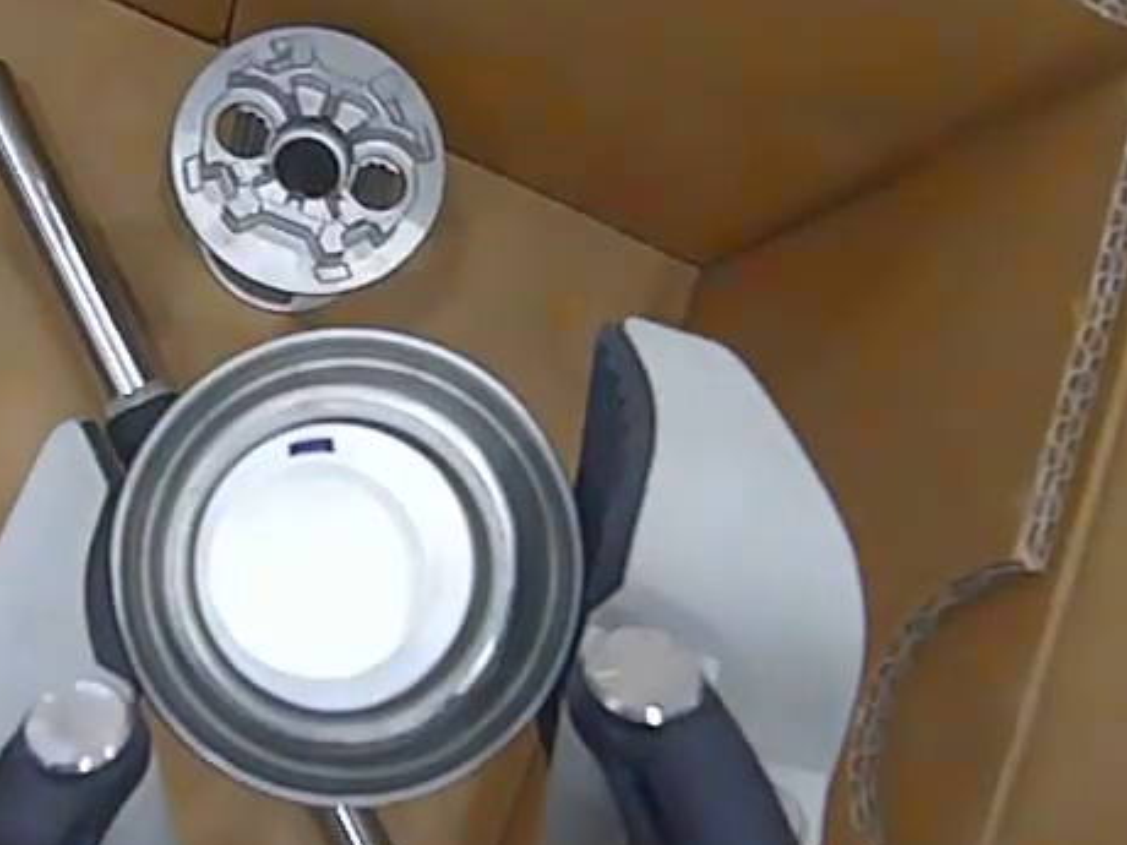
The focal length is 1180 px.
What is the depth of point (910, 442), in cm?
21.1
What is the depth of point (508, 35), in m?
0.25
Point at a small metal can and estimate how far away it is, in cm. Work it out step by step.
Pixel: (346, 535)
Opposite edges: (344, 329), (344, 804)
Span in pixels = 804 - 329 = 475 px
True span: about 3.9 cm
Depth = focal length * true span / span in pixels = 1180 * 3.9 / 475 = 9.7 cm
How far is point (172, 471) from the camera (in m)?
0.10
